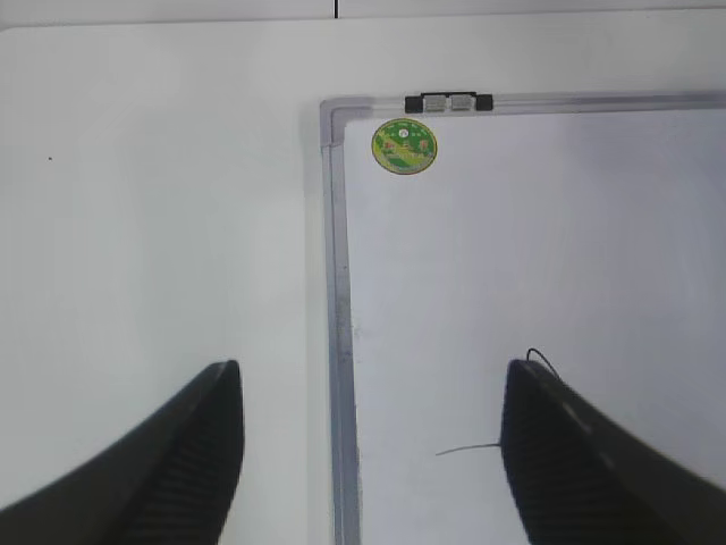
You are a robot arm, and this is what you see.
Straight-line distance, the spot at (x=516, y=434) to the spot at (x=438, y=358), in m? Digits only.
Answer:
0.289
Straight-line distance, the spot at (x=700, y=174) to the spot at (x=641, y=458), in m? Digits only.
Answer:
0.456
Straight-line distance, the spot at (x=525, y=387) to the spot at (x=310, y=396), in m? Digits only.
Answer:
0.297
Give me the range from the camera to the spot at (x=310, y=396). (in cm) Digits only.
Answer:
38.4
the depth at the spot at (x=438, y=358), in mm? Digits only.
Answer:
396
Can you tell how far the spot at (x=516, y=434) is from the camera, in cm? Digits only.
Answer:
11.0
